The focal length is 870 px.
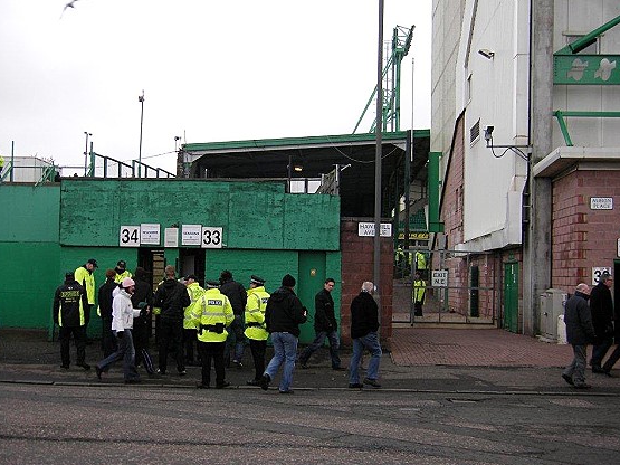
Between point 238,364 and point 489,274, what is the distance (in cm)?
1629

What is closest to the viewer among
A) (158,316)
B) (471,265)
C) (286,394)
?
(286,394)

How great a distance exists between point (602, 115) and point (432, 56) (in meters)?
29.2

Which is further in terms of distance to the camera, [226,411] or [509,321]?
[509,321]

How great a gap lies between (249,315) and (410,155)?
2767 centimetres

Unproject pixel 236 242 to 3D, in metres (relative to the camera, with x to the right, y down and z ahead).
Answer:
(-1.68, 0.22, 19.85)

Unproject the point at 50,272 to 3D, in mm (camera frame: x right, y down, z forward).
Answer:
(-6540, 1001, 21988)

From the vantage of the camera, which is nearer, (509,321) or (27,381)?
(27,381)

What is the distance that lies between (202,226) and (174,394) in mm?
7411

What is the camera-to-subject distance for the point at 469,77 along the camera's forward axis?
35396 millimetres

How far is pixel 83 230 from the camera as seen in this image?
2005cm

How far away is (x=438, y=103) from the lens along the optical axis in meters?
48.8

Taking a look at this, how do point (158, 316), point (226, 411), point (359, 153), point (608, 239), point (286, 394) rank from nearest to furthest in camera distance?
1. point (226, 411)
2. point (286, 394)
3. point (158, 316)
4. point (608, 239)
5. point (359, 153)

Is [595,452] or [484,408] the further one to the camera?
[484,408]

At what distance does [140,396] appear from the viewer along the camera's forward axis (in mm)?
12563

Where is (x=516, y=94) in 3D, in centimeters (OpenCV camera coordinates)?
(581, -388, 2454)

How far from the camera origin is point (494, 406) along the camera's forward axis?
12390 millimetres

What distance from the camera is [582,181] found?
2154cm

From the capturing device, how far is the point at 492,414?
37.9 feet

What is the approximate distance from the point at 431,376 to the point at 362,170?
32.7 meters

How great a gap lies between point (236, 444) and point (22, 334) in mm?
13745

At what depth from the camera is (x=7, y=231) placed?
22.2 metres

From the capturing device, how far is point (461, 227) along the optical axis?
37.0m
